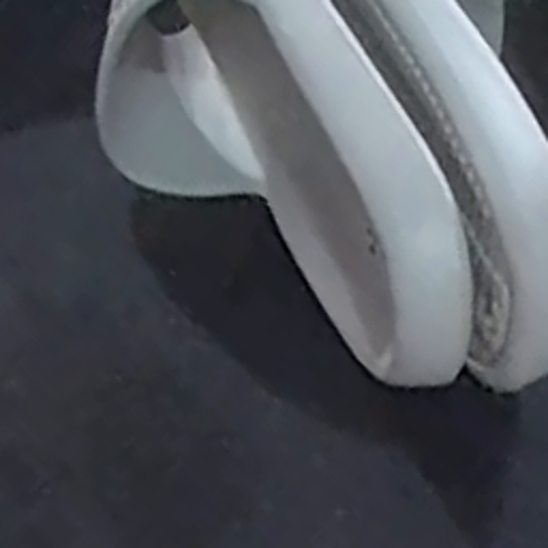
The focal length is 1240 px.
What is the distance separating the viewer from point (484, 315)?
37.2 centimetres

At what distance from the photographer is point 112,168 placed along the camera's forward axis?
493mm

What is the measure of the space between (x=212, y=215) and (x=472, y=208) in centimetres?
15.2

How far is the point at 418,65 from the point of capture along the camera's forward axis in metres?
0.39

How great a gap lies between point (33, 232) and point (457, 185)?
0.20m

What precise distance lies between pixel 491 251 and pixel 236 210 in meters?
0.15

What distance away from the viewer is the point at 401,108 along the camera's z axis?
0.38 m

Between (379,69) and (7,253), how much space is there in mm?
181

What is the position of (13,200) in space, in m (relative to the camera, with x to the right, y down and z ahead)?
(-0.101, -0.029, 0.493)

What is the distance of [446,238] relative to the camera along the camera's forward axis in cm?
35.5

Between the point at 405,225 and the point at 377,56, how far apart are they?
6.8 centimetres

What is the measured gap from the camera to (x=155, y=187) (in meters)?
0.49

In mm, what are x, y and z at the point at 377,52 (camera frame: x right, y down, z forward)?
(33, -70, 393)

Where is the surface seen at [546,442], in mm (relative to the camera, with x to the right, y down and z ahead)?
(86, 53, 387)

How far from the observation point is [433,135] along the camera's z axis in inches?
14.63

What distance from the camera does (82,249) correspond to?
489mm

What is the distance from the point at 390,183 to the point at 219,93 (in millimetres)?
184

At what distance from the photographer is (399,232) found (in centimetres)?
35.1
